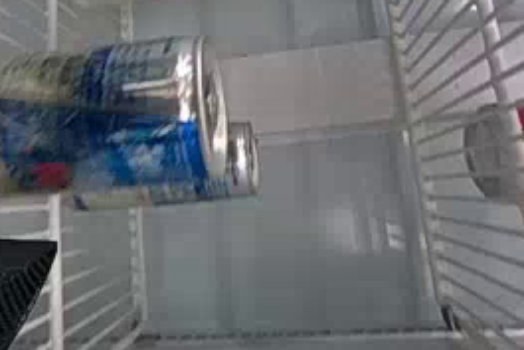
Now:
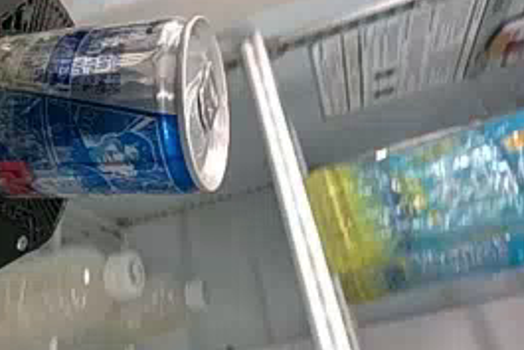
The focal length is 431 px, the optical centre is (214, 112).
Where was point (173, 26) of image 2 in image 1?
moved
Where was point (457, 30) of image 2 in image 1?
out of view
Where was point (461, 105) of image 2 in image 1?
out of view
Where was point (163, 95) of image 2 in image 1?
moved
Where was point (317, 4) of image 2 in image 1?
out of view
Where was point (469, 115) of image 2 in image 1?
out of view
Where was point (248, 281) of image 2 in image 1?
out of view
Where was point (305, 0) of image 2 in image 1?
out of view
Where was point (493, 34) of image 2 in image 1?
out of view
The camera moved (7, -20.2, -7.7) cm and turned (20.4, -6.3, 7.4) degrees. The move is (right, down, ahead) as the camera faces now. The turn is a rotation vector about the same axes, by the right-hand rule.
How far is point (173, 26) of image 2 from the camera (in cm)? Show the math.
Match in image 1: it moved, so can't triangulate
Depth: about 12.1 cm
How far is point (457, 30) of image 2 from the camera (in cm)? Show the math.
Match in image 1: out of view, so can't triangulate
Depth: about 36.0 cm
